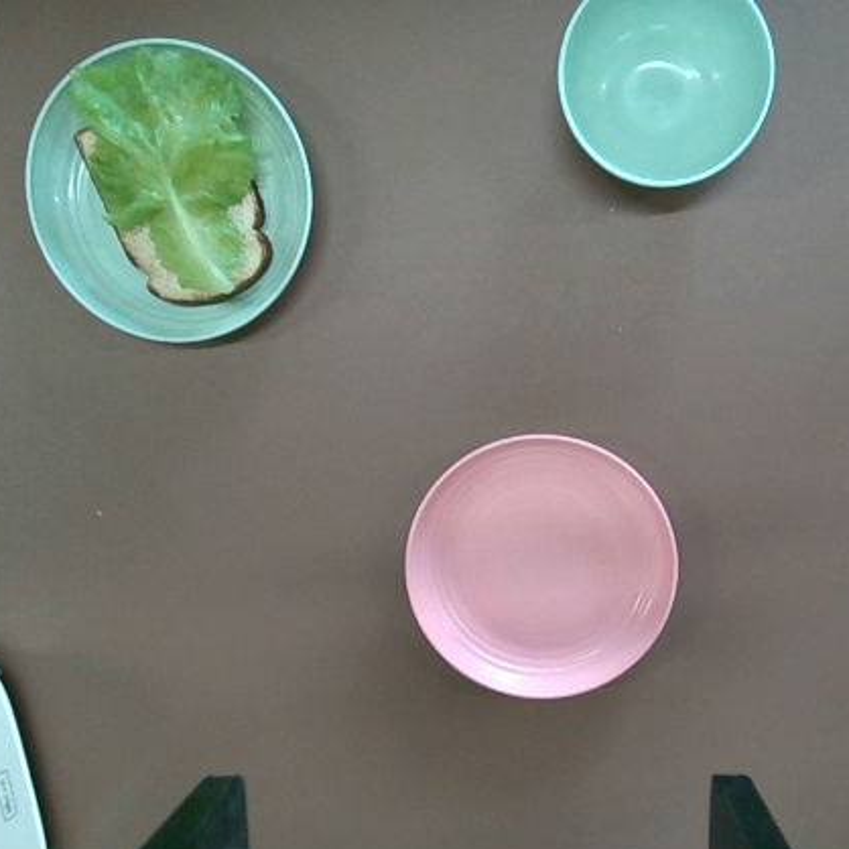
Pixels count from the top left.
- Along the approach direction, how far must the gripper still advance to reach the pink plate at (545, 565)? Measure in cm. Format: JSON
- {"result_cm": 43.0}
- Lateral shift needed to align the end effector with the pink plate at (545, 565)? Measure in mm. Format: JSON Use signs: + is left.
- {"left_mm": -21}
